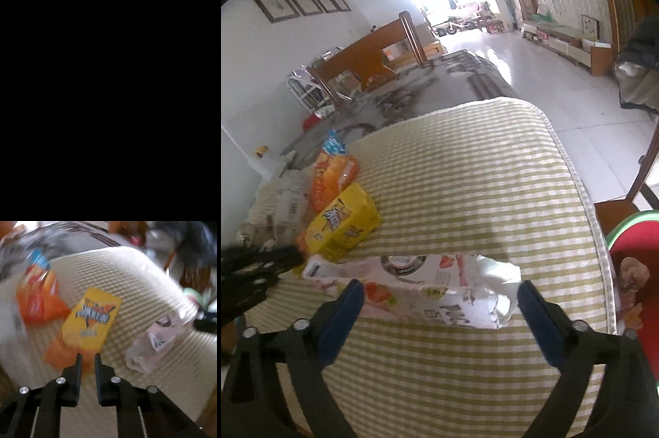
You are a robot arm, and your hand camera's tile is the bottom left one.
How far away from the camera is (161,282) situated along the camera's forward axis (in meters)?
0.274

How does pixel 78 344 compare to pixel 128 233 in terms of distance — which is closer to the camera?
pixel 78 344

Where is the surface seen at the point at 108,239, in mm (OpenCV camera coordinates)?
(15, -314, 339)

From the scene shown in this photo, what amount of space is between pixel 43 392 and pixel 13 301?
207mm

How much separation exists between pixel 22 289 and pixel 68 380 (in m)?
0.147

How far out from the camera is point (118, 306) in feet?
0.563

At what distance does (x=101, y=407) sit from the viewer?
0.459 ft

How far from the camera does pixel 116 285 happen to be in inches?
9.25

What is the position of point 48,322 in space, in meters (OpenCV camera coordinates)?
(-0.094, -0.010, 0.174)

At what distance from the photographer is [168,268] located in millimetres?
588

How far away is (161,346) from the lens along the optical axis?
0.159 meters

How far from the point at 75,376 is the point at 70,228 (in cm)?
55.2

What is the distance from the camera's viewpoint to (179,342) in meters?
0.210

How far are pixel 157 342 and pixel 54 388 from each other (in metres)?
0.143

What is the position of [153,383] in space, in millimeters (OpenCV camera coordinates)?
(74, 84, 168)

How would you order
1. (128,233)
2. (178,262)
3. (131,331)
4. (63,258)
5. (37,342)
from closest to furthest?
(37,342), (131,331), (63,258), (178,262), (128,233)

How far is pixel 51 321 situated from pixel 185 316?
0.927 feet

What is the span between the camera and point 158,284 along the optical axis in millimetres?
268

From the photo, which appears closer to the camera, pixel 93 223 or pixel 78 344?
pixel 78 344

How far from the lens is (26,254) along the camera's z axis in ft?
0.809

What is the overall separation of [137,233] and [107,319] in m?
2.433

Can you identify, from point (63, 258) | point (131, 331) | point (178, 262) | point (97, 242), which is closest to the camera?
point (131, 331)

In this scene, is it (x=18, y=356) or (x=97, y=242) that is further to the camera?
(x=97, y=242)
